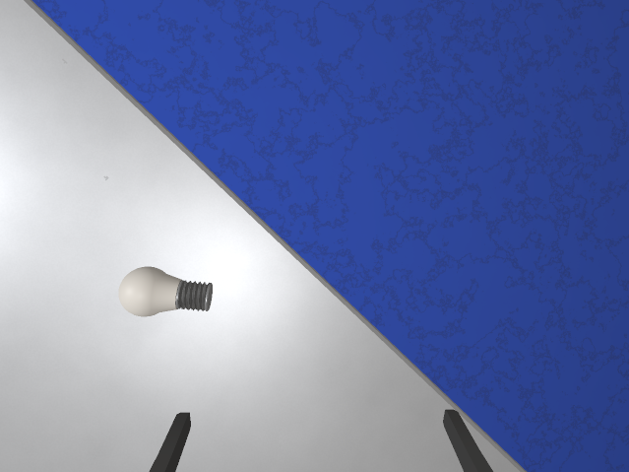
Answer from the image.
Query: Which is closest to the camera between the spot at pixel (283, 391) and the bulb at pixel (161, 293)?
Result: the bulb at pixel (161, 293)
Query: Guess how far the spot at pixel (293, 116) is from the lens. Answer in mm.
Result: approximately 772 millimetres
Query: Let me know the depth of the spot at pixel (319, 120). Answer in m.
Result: approximately 0.78 metres
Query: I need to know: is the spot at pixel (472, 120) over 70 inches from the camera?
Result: no
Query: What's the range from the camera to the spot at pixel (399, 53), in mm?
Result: approximately 791 millimetres
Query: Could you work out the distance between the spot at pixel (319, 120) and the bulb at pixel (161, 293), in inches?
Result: approximately 27 inches
